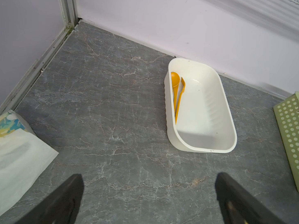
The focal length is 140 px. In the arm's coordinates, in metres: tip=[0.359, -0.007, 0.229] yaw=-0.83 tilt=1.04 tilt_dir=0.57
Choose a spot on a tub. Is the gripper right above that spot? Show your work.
Tub: pixel (225, 113)
Going straight down, the gripper lands at: (115, 191)
Gap right in the picture ≈ 0.262 m
Gap up in the picture ≈ 0.162 m
Picture right, in the arm's axes = (cos(yaw), sin(yaw)) = (cos(-0.83), sin(-0.83)) = (0.675, -0.738)
Picture up, in the arm's axes = (-sin(yaw), cos(yaw)) = (0.738, 0.675)
Move = gap right * picture right + gap up * picture up = 0.262 * (0.675, -0.738) + 0.162 * (0.738, 0.675) = (0.296, -0.084) m
Target = tip + move = (0.359, -0.007) + (0.296, -0.084) = (0.655, -0.091) m
Length of the move = sqrt(0.296^2 + (-0.084)^2) = 0.308 m
Lined up (within 0.02 m)? 0.308 >= 0.02, so no
